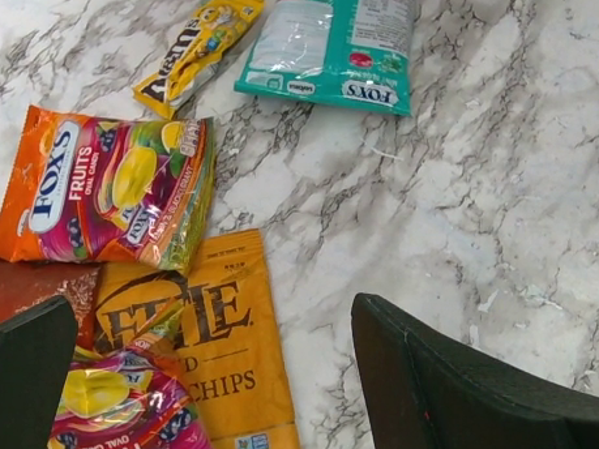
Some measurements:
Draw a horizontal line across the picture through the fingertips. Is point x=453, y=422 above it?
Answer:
no
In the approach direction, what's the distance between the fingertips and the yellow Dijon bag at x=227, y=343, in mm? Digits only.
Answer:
103
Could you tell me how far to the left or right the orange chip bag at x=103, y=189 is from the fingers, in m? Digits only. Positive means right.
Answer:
-0.092
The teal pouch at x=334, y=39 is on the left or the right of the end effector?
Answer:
right
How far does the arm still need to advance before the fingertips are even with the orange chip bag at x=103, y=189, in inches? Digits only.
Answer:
7.8
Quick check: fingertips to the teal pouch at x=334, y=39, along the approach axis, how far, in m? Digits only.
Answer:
0.292
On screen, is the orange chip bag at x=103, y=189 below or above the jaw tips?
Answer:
above
